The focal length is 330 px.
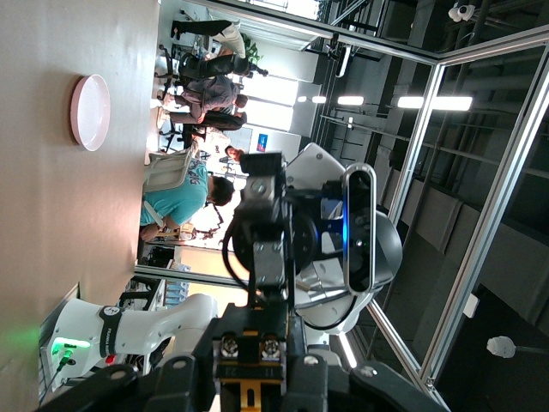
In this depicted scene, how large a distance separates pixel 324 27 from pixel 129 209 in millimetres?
1011

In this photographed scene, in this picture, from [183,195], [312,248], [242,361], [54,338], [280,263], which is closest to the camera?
[242,361]

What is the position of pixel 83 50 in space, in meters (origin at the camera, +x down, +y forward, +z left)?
(-0.355, 0.733, 0.431)

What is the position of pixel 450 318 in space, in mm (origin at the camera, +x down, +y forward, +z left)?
(343, 1044, -549)

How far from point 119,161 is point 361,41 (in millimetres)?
987

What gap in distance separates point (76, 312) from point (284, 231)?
0.838 metres

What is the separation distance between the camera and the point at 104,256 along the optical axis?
3.503 ft

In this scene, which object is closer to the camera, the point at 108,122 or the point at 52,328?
the point at 52,328

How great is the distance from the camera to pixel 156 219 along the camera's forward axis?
208.5 centimetres

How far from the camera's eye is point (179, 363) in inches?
4.59

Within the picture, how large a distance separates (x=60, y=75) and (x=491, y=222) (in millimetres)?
1126

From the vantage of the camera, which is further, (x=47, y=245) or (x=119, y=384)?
(x=47, y=245)

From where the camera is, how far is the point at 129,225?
130.9 cm

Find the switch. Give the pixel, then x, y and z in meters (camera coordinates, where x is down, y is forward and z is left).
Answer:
(248,356), at (0.056, 0.125, 0.011)

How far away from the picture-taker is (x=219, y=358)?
0.417 ft

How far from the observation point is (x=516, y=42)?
0.991 m

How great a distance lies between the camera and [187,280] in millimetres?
1547

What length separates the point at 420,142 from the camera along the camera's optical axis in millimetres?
1401
